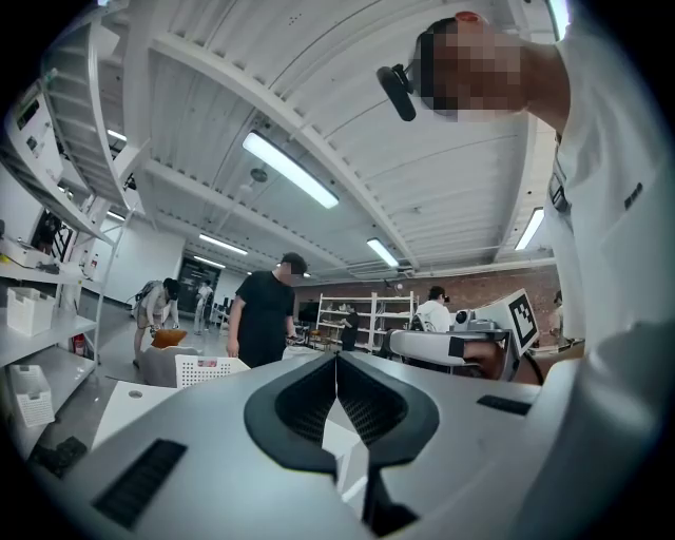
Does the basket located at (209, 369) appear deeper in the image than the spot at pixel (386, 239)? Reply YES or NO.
NO
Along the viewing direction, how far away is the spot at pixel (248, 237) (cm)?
around 403.7 cm
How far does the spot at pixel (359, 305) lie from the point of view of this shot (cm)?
around 483.0 cm
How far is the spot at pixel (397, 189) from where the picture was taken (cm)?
around 199.6 cm
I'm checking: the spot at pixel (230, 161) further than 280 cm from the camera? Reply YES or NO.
NO
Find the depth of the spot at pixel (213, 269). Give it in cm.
around 490.9 cm
